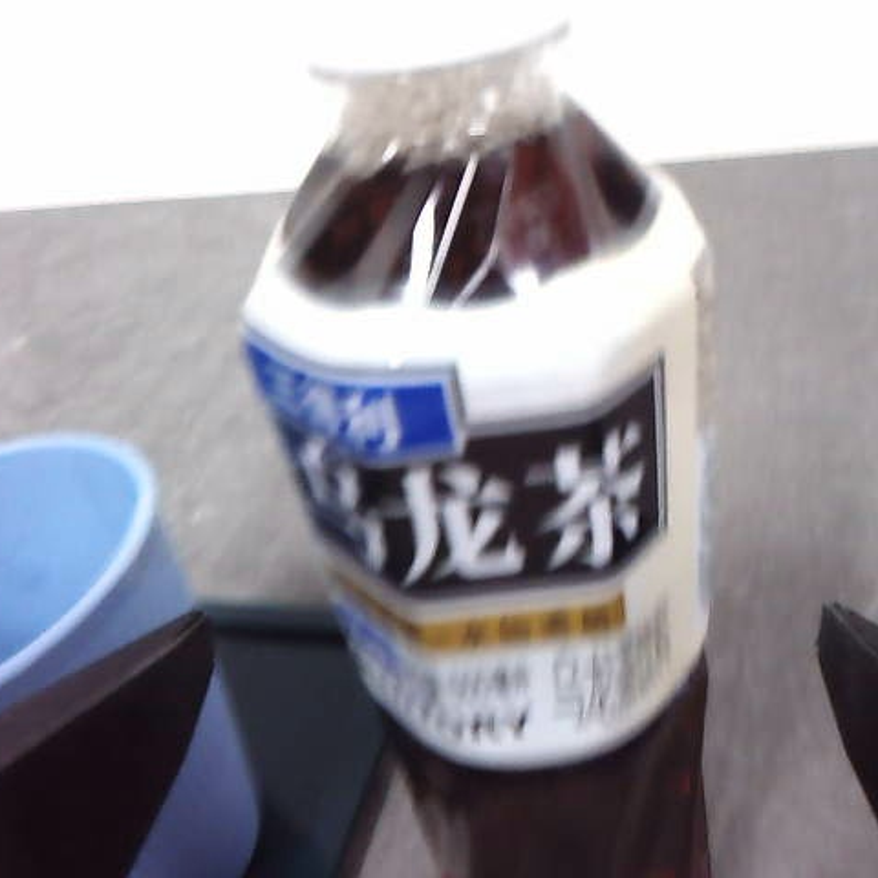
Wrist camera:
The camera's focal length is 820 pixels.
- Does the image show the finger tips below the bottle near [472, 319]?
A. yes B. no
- A
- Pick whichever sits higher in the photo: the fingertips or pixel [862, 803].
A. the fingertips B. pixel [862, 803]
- A
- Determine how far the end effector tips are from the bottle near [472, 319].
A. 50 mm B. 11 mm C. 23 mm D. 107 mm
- A
